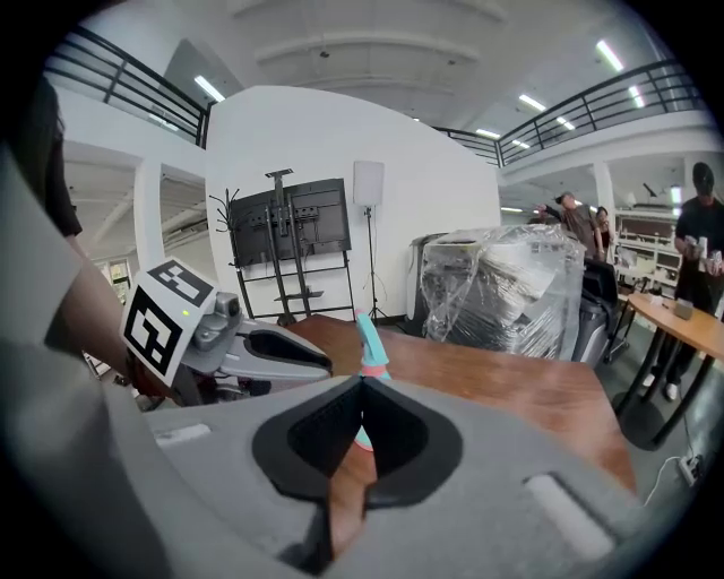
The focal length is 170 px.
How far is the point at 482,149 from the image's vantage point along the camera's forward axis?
2782 mm

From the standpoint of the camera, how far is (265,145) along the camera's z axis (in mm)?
1263

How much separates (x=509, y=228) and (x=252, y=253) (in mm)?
1776

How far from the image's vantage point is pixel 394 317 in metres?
1.865

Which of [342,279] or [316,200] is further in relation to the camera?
[342,279]

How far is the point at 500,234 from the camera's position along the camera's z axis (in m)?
0.436

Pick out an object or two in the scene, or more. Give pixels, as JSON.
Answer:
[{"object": "bottle", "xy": [371, 345]}]

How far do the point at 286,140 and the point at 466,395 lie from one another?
219.6cm

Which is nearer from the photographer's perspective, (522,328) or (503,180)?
(522,328)

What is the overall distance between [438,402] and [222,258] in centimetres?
235.0

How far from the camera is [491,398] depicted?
0.814 feet

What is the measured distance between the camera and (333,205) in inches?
55.53

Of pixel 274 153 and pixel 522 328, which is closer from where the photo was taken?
pixel 522 328

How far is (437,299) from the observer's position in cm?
68.9

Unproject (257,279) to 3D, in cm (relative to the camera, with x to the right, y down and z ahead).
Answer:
(-111.0, -10.5, 160.0)

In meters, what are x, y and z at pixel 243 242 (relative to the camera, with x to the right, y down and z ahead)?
(-1.106, -0.435, 1.346)

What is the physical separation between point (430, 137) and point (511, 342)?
2.208 meters

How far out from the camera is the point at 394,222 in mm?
1617
